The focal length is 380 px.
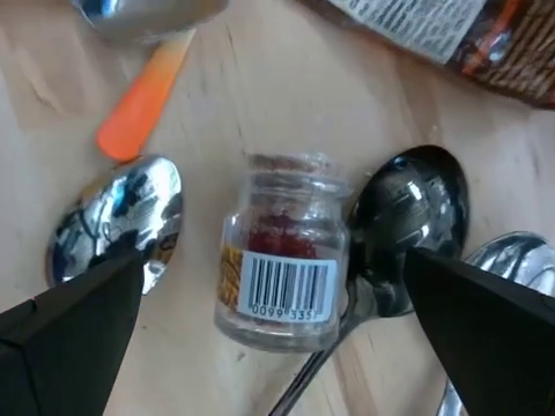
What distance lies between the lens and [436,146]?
14.8 cm

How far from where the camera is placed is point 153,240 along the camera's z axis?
13.1cm

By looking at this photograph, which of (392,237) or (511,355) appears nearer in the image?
(511,355)

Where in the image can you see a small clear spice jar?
[278,277]

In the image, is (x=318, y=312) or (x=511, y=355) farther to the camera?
(x=318, y=312)

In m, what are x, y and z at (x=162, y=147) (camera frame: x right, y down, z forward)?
(-0.043, -0.023, 0.137)

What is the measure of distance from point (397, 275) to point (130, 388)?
109mm

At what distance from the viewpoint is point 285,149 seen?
0.143m

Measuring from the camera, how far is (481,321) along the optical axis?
3.24 inches

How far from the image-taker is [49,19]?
0.129 metres

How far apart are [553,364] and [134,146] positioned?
0.127 meters

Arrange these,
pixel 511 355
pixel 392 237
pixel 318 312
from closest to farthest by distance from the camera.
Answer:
pixel 511 355 < pixel 318 312 < pixel 392 237

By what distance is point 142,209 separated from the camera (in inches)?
5.14

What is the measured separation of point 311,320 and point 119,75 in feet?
0.353

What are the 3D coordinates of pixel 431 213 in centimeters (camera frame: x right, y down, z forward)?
(5.3, 0.2, 13.4)

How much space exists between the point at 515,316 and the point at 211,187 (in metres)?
0.100

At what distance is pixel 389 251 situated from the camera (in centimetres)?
13.1

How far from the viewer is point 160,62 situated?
0.434 ft
